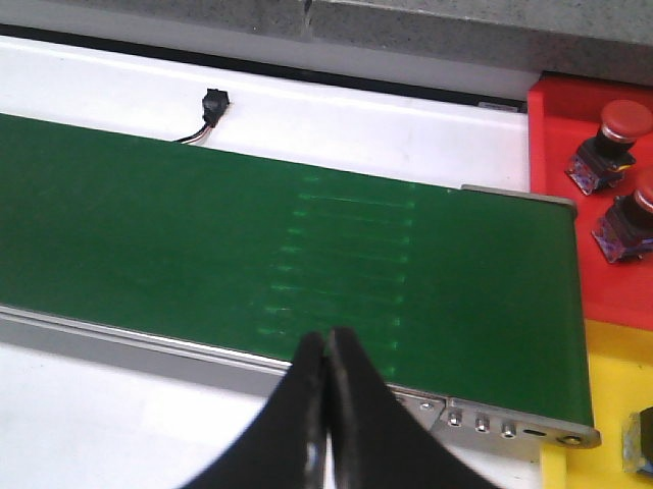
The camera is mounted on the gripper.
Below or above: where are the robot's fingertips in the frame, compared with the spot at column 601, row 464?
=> In the frame, the robot's fingertips are above the spot at column 601, row 464.
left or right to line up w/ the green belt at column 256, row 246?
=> Left for the green belt at column 256, row 246.
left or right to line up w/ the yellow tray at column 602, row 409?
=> Right for the yellow tray at column 602, row 409.
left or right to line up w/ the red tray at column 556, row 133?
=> Right for the red tray at column 556, row 133.
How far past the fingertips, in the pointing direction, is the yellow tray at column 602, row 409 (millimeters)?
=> Approximately 169 mm.
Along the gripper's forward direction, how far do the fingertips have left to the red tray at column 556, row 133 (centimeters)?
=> Estimated 38.2 cm.
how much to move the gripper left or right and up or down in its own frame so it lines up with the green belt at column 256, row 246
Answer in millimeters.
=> The in-plane displacement from the gripper axis to the green belt at column 256, row 246 amounts to 46 mm to the left and 51 mm down.
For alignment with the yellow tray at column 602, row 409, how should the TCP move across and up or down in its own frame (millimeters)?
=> Shift 181 mm to the right and 154 mm down.
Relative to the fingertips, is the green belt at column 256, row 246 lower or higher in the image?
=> In the image, the green belt at column 256, row 246 appears higher than the fingertips.
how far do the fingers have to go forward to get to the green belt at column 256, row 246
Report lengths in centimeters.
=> 20.4 cm in the pointing direction.
